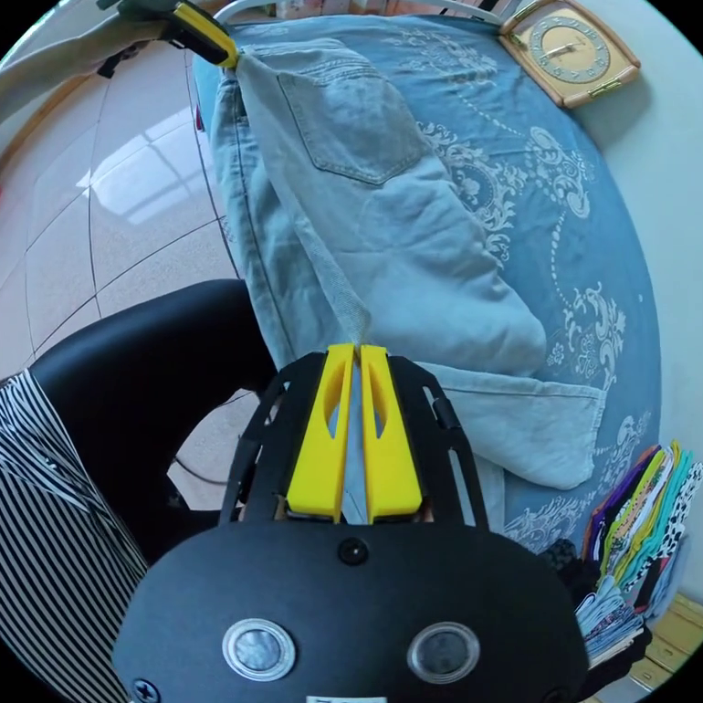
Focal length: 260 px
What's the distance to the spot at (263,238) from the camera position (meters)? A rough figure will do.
Close to 0.26 m.
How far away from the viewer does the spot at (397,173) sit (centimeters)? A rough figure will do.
Approximately 29 cm.
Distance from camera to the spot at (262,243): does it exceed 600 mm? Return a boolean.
False
